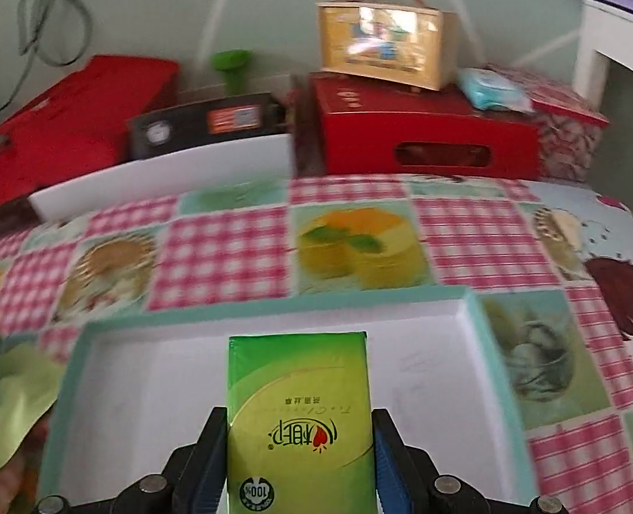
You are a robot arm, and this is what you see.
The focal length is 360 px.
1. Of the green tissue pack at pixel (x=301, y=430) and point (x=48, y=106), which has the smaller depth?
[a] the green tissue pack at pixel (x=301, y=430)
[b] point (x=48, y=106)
a
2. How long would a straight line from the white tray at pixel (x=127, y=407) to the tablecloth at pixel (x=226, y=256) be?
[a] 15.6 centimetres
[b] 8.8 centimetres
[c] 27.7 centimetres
a
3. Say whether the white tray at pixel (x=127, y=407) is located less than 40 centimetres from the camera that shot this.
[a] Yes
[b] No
a
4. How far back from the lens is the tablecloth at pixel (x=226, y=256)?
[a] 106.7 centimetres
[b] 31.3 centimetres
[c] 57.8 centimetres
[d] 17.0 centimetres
b
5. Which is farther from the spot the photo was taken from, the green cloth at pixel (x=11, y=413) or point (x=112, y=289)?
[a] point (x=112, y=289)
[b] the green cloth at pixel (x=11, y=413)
a
